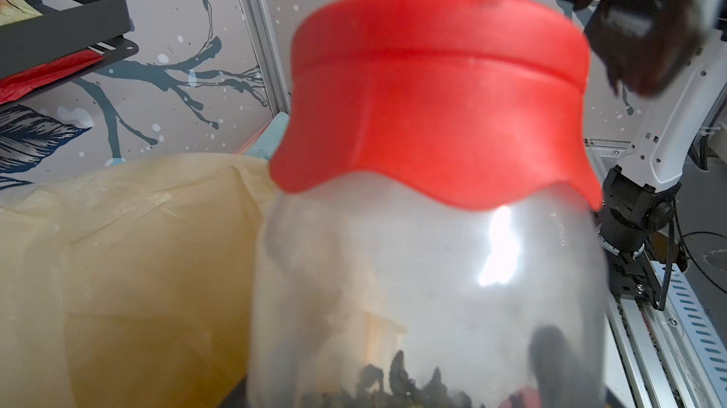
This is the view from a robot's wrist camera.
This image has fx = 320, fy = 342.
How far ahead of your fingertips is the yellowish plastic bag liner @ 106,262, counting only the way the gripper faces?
11.9 centimetres
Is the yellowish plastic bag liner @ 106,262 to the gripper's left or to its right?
left
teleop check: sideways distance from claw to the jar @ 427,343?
right: 0.3 centimetres
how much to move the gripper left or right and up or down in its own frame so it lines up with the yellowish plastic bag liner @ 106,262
left: 22.4 centimetres, then down: 7.7 centimetres
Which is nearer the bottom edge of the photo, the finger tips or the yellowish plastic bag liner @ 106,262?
the finger tips
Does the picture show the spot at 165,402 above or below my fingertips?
below
